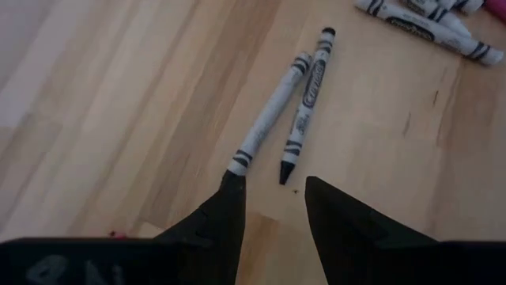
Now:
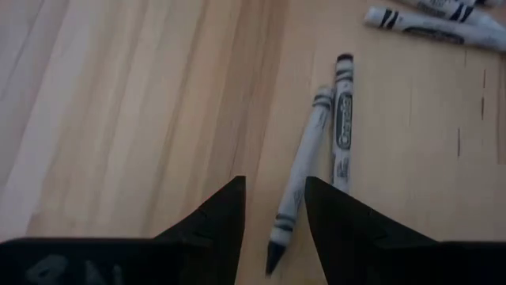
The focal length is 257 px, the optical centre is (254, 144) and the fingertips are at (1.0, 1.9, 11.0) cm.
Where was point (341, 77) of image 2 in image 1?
[321, 46]
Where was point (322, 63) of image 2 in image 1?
[308, 33]
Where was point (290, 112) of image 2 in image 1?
[270, 68]
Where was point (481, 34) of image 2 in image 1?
[449, 35]
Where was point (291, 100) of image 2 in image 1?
[274, 58]
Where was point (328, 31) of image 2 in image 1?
[321, 6]
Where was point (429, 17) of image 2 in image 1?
[410, 11]
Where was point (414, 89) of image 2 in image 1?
[381, 71]
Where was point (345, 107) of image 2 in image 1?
[317, 73]
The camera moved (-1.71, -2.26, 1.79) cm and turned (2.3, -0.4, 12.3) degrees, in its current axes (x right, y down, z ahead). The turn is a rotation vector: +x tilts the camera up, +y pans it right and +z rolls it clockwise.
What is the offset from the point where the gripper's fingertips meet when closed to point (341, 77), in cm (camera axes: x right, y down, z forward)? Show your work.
Same point in image 1: (321, 46)
Lens distortion: small
With the camera's turn undone = (321, 46) rotated by (-2.3, 0.4, -12.3) degrees = (301, 45)
Shift in x = 301 − 341 = -40 px
Pixels from centre = 301 − 254 = 47 px
Depth = (focal length × move right − pixels from centre × move ahead) ÷ shift = (257 × (-1.71) − 47 × 1.79) ÷ (-40) = (-439.47 − 84.13) ÷ (-40) = -523.6 ÷ (-40) = 13.1 cm
Right of the camera = (x − centre x) × depth ÷ focal length = (341 − 254) × 13.1 ÷ 257 = 4.4 cm
Down from the camera = (y − centre y) × depth ÷ focal length = (77 − 144) × 13.1 ÷ 257 = -3.4 cm
Offset = (right, down, depth) − fingertips = (4.4, -3.4, 13.1) − (1.0, 1.9, 11.0) = (3.4, -5.3, 2.1) cm
Between the fingers? no
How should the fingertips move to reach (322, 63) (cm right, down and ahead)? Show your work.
Same point in image 1: (308, 33)
Lens distortion: small
With the camera's turn undone = (308, 33) rotated by (-2.3, 0.4, -12.3) degrees = (286, 36)
Shift in x = 286 − 322 = -36 px
Pixels from centre = 286 − 254 = 32 px
Depth = (focal length × move right − pixels from centre × move ahead) ÷ shift = (257 × (-1.71) − 32 × 1.79) ÷ (-36) = (-439.47 − 57.28) ÷ (-36) = -496.75 ÷ (-36) = 13.8 cm
Right of the camera = (x − centre x) × depth ÷ focal length = (322 − 254) × 13.8 ÷ 257 = 3.7 cm
Down from the camera = (y − centre y) × depth ÷ focal length = (63 − 144) × 13.8 ÷ 257 = -4.3 cm
Offset = (right, down, depth) − fingertips = (3.7, -4.3, 13.8) − (1.0, 1.9, 11.0) = (2.7, -6.2, 2.8) cm
Between the fingers? no
